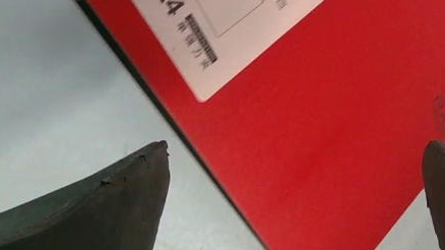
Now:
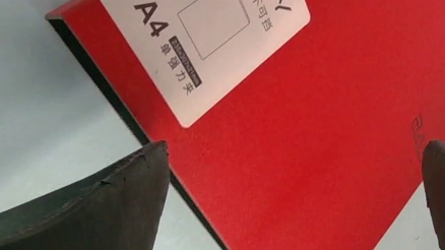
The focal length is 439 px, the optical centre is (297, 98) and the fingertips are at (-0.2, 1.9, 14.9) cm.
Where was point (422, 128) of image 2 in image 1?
[443, 108]
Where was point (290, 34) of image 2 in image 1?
[304, 12]
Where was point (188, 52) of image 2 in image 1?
[204, 29]
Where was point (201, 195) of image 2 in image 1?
[219, 167]
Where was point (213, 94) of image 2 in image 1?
[229, 70]
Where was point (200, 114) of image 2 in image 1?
[216, 89]
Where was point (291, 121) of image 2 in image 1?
[307, 97]
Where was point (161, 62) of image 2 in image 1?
[177, 39]
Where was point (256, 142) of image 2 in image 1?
[272, 117]
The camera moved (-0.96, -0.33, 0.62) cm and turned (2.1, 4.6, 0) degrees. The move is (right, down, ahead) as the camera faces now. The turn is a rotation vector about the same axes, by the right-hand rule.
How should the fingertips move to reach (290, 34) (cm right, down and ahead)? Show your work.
In image 1: (304, 12)
Lens distortion: small
Corrected for the turn = (304, 12) rotated by (-2.1, -4.6, 0) degrees = (269, 28)
Shift in x = 269 − 290 = -21 px
Pixels from centre = 269 − 297 = -28 px
Depth = (focal length × move right − pixels from centre × move ahead) ÷ shift = (439 × (-0.96) − (-28) × 0.62) ÷ (-21) = (-421.44 − (-17.36)) ÷ (-21) = -404.08 ÷ (-21) = 19.2 cm
Right of the camera = (x − centre x) × depth ÷ focal length = (290 − 297) × 19.2 ÷ 439 = -0.3 cm
Down from the camera = (y − centre y) × depth ÷ focal length = (34 − 98) × 19.2 ÷ 439 = -2.8 cm
From the fingertips = (right, down, depth) − fingertips = (-0.3, -2.8, 19.2) − (-0.2, 1.9, 14.9) = (-0.1, -4.7, 4.3) cm
Would the fingertips close on that exact spot? no
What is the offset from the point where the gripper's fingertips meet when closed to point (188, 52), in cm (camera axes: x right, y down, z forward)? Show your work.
In image 1: (204, 29)
Lens distortion: small
Corrected for the turn = (204, 29) rotated by (-2.1, -4.6, 0) degrees = (167, 44)
Shift in x = 167 − 188 = -21 px
Pixels from centre = 167 − 297 = -130 px
Depth = (focal length × move right − pixels from centre × move ahead) ÷ shift = (439 × (-0.96) − (-130) × 0.62) ÷ (-21) = (-421.44 − (-80.6)) ÷ (-21) = -340.84 ÷ (-21) = 16.2 cm
Right of the camera = (x − centre x) × depth ÷ focal length = (188 − 297) × 16.2 ÷ 439 = -4.0 cm
Down from the camera = (y − centre y) × depth ÷ focal length = (52 − 98) × 16.2 ÷ 439 = -1.7 cm
From the fingertips = (right, down, depth) − fingertips = (-4.0, -1.7, 16.2) − (-0.2, 1.9, 14.9) = (-3.8, -3.6, 1.3) cm
Would the fingertips close on that exact spot? no
